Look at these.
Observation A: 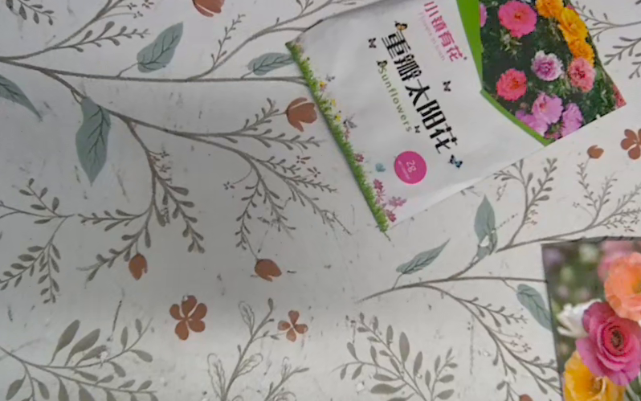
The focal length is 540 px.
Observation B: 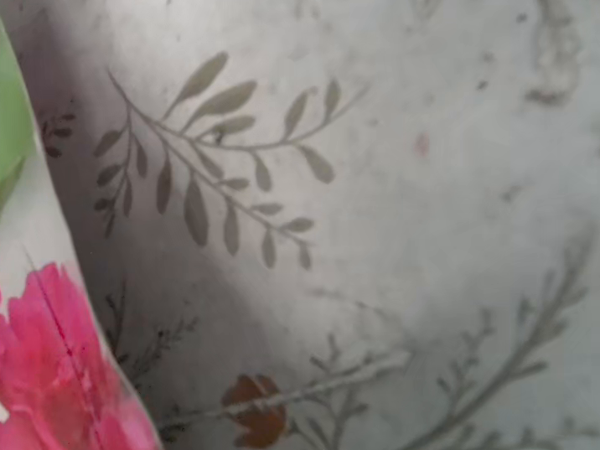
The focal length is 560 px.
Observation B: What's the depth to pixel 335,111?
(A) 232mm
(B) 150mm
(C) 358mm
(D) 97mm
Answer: (D)
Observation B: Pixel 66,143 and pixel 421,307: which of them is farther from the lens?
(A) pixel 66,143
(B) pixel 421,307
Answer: (A)
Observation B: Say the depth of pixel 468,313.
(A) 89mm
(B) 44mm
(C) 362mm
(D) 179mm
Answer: (A)
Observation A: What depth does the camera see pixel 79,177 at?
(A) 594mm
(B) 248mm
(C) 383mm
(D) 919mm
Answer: (B)
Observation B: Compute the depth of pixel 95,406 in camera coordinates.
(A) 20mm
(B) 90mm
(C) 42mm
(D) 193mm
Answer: (B)
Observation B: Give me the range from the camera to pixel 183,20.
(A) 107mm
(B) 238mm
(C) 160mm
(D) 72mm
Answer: (A)
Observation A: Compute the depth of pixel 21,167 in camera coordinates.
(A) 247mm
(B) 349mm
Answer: (A)
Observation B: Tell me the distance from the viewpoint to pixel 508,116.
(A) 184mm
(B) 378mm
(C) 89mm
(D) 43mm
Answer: (C)
